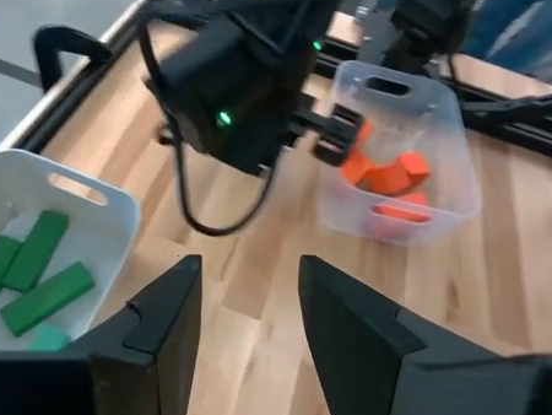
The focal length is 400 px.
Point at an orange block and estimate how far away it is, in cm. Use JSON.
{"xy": [412, 161], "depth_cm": 46.0}
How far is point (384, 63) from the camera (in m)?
0.530
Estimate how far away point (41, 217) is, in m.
0.368
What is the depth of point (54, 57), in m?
0.490
